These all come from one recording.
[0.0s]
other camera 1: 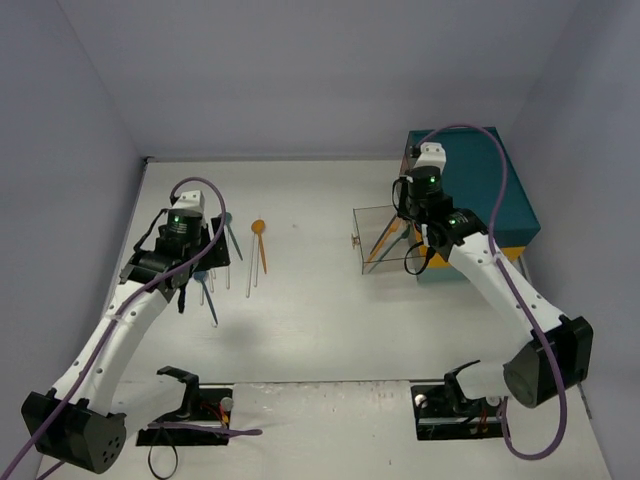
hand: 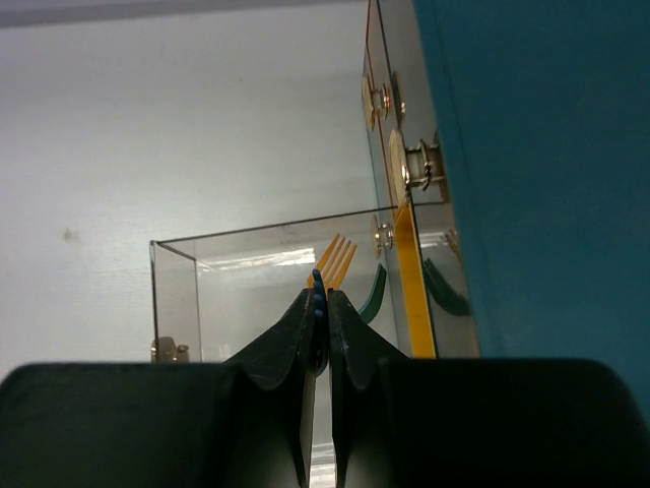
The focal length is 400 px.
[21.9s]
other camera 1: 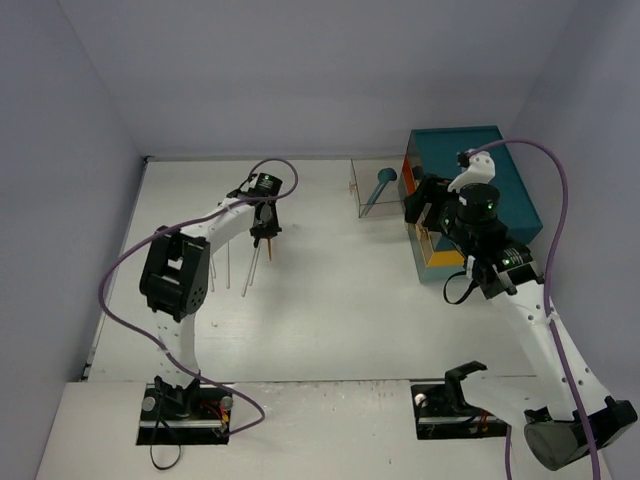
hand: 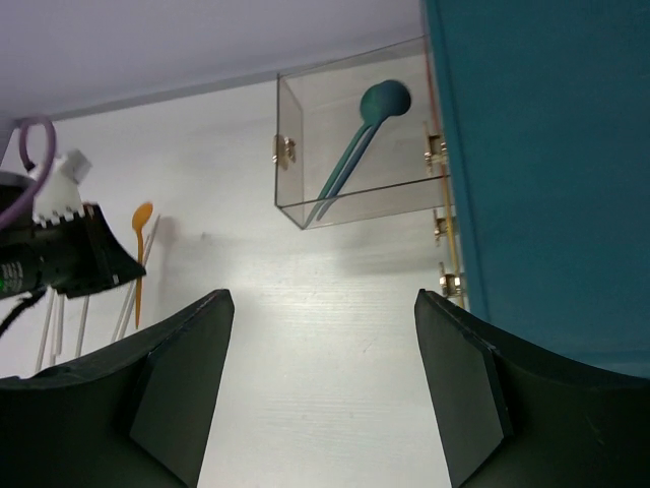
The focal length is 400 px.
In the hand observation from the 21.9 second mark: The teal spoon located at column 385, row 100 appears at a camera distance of 42 centimetres.
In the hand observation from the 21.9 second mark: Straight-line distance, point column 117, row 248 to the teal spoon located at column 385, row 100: 35 centimetres.
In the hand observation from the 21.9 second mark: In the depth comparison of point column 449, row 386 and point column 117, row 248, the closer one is point column 449, row 386.
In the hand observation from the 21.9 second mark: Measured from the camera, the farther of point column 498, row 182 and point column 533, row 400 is point column 498, row 182.
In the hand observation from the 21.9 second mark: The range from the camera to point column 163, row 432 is 9 centimetres.
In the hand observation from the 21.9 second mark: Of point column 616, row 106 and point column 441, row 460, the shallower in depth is point column 616, row 106.
